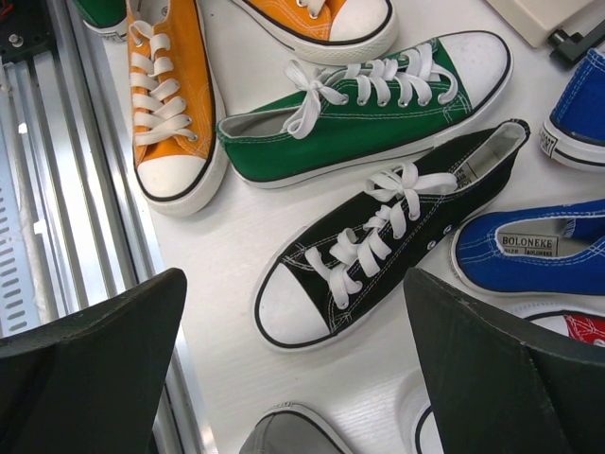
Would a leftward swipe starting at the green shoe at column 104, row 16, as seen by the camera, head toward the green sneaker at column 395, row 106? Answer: no
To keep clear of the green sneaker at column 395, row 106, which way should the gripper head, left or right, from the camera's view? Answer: left
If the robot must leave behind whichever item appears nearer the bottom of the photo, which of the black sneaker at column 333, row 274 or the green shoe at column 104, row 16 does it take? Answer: the green shoe
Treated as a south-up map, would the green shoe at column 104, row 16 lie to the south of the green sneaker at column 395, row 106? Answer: yes
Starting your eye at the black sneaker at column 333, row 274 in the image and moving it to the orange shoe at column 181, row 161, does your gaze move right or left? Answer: left
